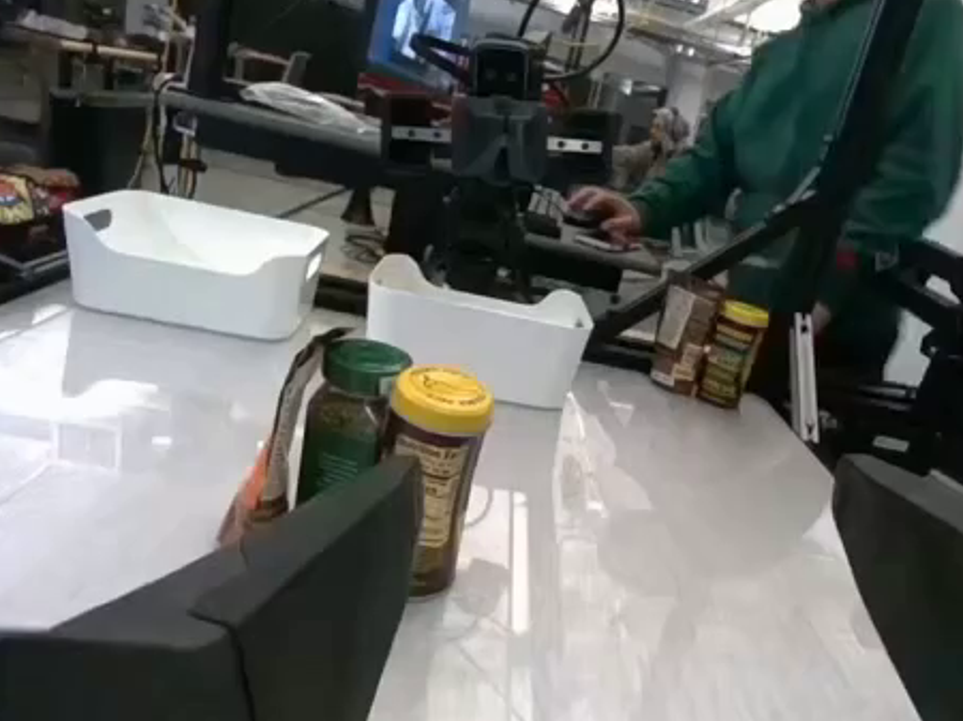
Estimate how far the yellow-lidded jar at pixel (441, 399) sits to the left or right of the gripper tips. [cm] 6.9 centimeters to the left
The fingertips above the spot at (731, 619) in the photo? yes
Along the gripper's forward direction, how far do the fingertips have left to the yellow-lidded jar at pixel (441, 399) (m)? 0.197 meters
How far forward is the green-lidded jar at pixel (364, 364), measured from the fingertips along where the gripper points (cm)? 22.4 centimeters
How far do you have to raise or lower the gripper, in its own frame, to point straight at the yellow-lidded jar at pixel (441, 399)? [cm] 6.9 centimeters down
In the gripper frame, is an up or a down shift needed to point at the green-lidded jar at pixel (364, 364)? down
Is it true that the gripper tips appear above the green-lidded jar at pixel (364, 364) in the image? no
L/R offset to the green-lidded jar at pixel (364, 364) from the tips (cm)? 11.2 centimeters to the left
